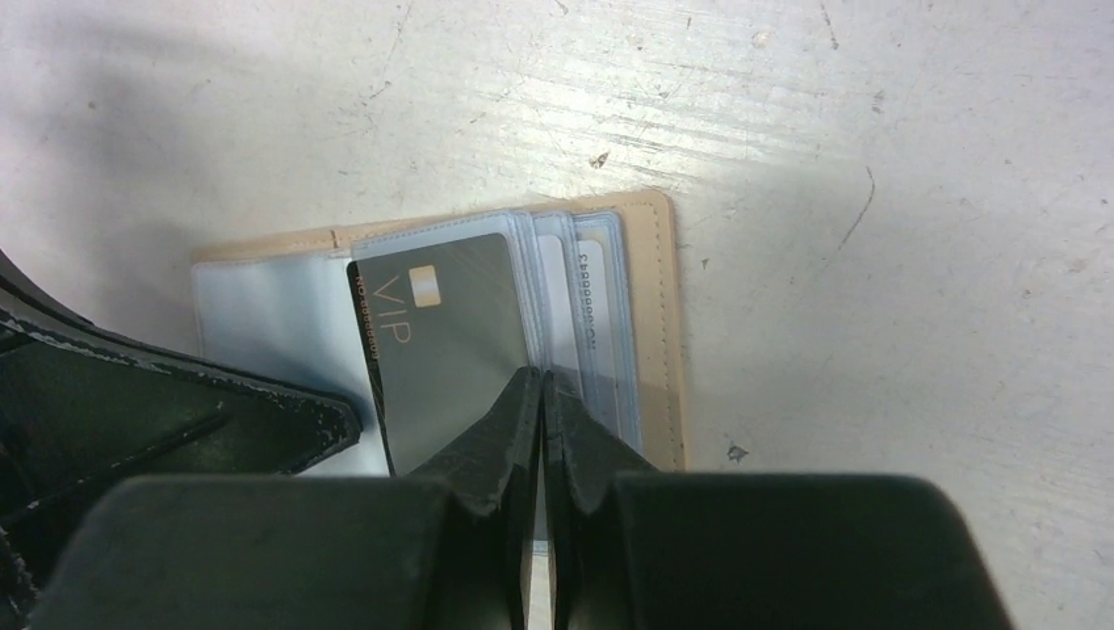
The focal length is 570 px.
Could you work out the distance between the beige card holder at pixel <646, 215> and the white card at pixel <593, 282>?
22 mm.
